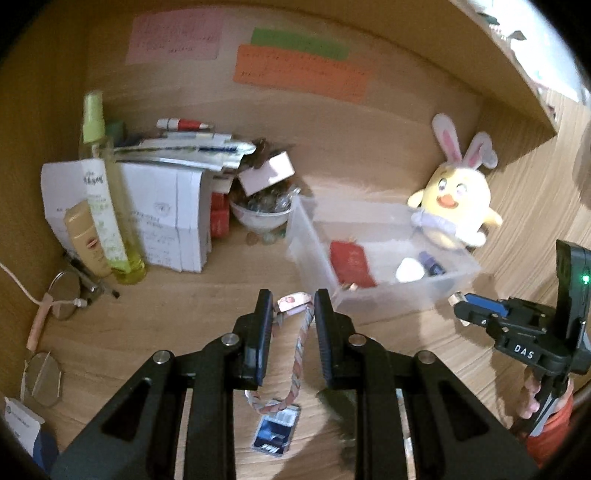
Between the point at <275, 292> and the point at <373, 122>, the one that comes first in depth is the point at <275, 292>.
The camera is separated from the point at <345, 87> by 30.2 centimetres.
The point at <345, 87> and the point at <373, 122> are 8.4 centimetres apart.
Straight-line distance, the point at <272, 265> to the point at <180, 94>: 28.8 centimetres.
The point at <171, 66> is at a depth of 22.2 centimetres.
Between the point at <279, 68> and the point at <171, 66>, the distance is 16.2 centimetres.
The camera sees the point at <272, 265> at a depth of 30.5 centimetres.
